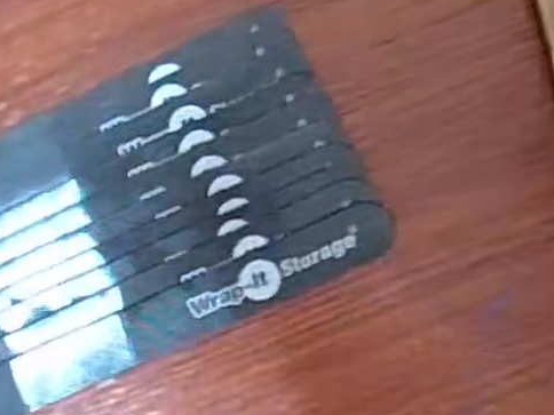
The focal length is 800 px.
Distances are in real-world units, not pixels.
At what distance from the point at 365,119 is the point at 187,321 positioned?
0.088m

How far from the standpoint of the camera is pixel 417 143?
273mm

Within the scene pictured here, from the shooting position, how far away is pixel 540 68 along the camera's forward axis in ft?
0.902

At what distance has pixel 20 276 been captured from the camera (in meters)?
0.254

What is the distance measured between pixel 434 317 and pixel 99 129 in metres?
0.124

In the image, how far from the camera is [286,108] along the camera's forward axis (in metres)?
0.265

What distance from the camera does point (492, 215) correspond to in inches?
10.68

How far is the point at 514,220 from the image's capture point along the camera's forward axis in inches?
10.71

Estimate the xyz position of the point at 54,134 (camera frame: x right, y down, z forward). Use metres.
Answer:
(-0.074, -0.024, 0.259)

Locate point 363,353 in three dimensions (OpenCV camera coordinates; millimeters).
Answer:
(26, 47, 262)

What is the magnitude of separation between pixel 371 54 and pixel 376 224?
5.7cm

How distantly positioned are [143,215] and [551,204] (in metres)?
0.128

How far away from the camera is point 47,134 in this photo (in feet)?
0.850

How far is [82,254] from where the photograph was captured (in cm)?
25.8

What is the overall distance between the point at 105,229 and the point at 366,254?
0.084m

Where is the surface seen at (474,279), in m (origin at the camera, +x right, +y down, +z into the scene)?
(0.061, 0.023, 0.270)

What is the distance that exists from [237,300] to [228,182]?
0.038m

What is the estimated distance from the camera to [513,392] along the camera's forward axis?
27.1cm
